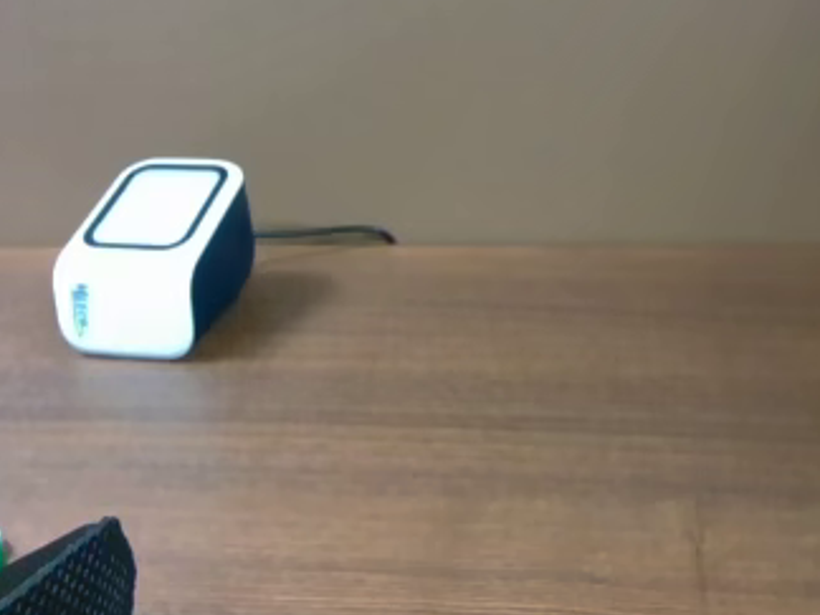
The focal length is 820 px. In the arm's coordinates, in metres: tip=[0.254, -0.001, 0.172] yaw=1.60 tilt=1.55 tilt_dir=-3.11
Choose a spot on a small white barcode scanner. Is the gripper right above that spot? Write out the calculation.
Small white barcode scanner: pixel (155, 264)
Spot straight below the gripper: below the image
Gap right in the image ≈ -0.221 m
Gap up in the image ≈ 0.361 m
Image right, in the arm's axes = (cos(yaw), sin(yaw)) = (cos(1.60), sin(1.60)) = (-0.029, 1.000)
Image up, in the arm's axes = (-sin(yaw), cos(yaw)) = (-1.000, -0.029)
Move = gap right × image right + gap up × image up = -0.221 × (-0.029, 1.000) + 0.361 × (-1.000, -0.029) = (-0.355, -0.231) m
Goal = tip + move = (0.254, -0.001) + (-0.355, -0.231) = (-0.101, -0.232) m
Distance to move = √((-0.355)² + (-0.231)²) = 0.424 m
Lined up (within 0.02 m)? 0.424 ≥ 0.02, so no
